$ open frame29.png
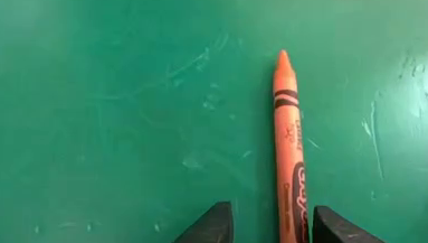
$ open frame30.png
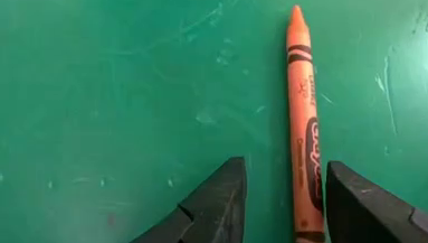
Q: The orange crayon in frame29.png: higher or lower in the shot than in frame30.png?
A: Lower.
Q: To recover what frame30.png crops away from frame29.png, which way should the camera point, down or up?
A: Up.
